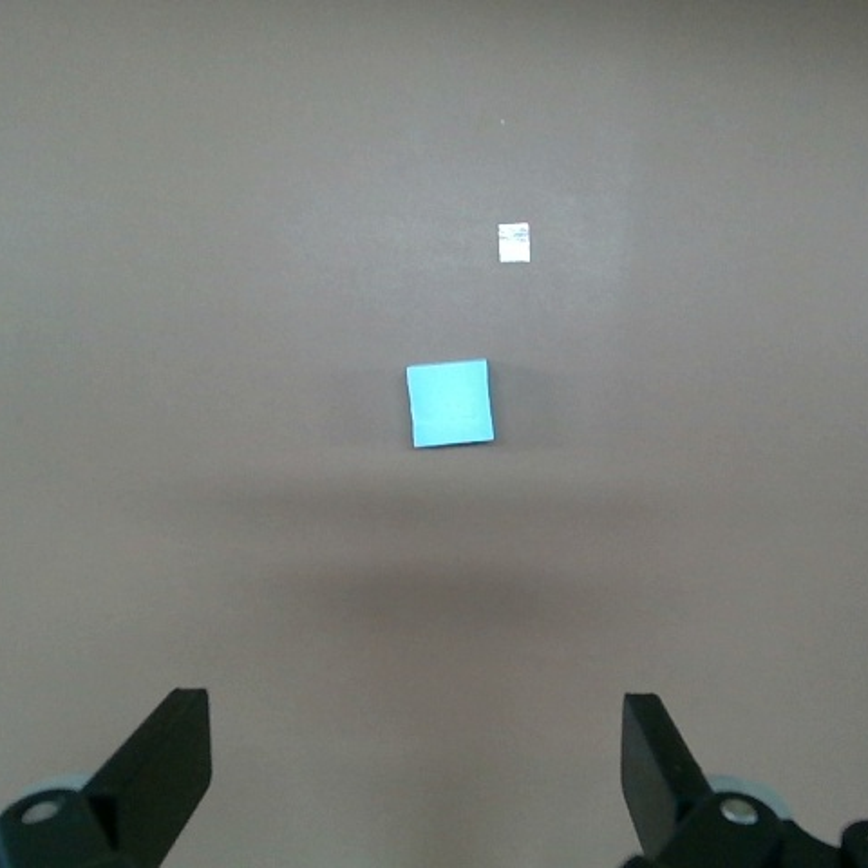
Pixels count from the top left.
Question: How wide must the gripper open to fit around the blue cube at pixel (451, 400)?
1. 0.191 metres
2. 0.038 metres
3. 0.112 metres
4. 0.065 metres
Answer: 4.

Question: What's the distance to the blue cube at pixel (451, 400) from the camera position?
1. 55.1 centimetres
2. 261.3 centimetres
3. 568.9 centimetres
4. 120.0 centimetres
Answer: 1.

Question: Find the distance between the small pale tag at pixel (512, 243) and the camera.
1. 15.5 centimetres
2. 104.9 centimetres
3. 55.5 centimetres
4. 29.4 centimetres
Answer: 3.

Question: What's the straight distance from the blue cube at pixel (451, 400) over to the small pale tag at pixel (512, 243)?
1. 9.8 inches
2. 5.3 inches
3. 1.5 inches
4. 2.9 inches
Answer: 2.

